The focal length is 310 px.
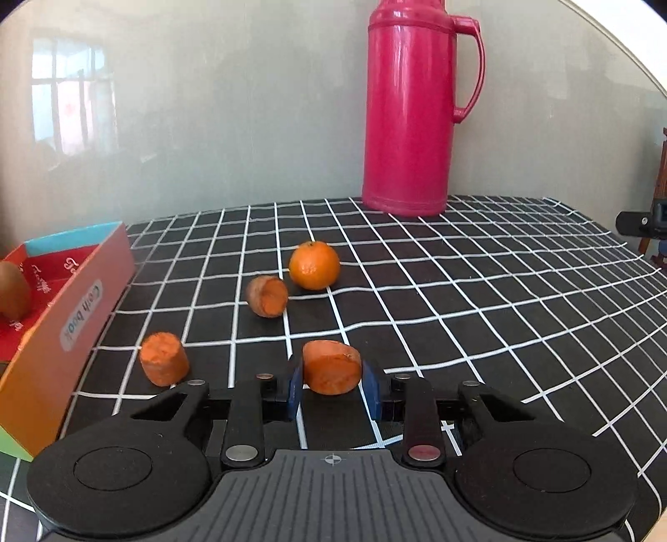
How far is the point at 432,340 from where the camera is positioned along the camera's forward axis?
21.1 cm

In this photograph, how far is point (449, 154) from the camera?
39.7 cm

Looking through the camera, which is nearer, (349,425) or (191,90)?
(349,425)

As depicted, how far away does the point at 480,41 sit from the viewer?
28.4 cm

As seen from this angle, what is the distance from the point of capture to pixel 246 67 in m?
0.367

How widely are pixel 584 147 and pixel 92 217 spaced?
109.1cm

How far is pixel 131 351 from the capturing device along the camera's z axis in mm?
192

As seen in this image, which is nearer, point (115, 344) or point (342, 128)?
point (115, 344)

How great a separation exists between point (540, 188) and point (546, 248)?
1.101ft

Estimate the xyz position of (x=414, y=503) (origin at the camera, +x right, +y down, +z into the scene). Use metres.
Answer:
(0.015, 0.039, 0.045)

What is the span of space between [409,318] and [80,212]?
1.848 feet

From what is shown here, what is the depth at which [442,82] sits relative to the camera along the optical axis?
32.9 cm

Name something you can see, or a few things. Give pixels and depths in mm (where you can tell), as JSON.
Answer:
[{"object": "tall pink thermos", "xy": [411, 112], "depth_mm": 351}, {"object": "mandarin", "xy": [314, 264], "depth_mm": 245}, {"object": "kiwi", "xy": [12, 288]}, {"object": "orange carrot chunk", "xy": [332, 367], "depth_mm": 133}, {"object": "colourful box", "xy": [79, 307], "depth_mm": 173}]

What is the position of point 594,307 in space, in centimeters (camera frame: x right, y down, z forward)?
(27.0, 2.1, 23.8)

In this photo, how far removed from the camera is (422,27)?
281mm

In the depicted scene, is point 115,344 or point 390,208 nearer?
point 115,344

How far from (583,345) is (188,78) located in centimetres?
58.4

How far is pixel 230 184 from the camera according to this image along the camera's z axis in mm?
459
